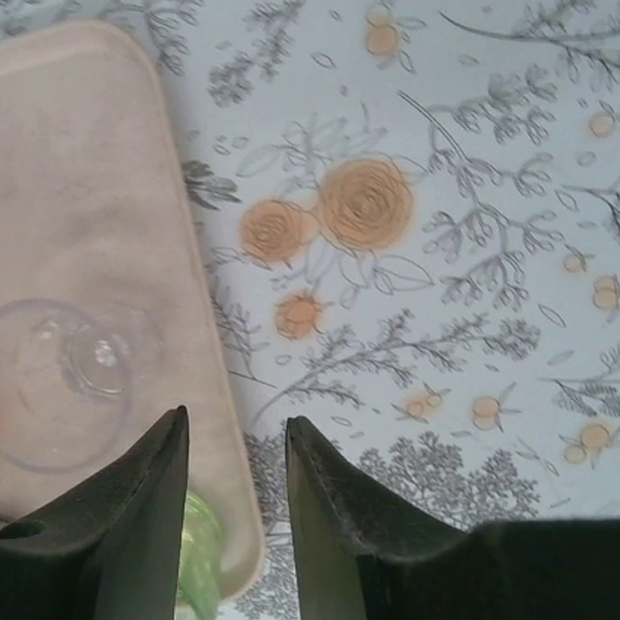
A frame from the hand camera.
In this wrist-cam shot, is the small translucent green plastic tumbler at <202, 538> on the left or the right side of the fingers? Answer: left
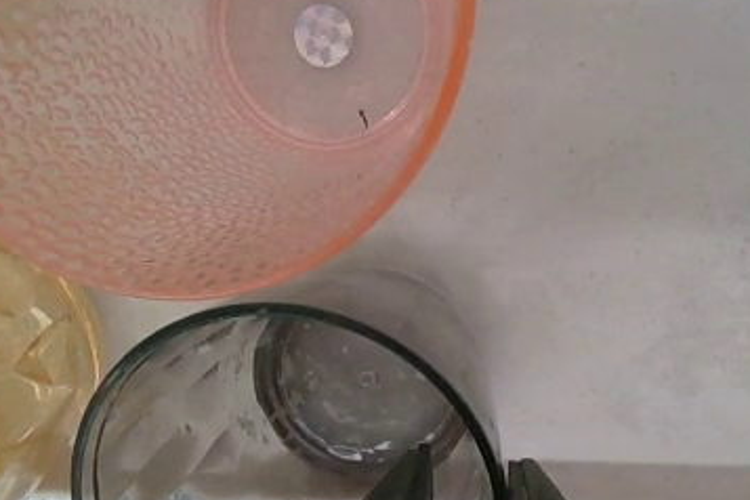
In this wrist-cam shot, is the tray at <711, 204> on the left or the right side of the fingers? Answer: right
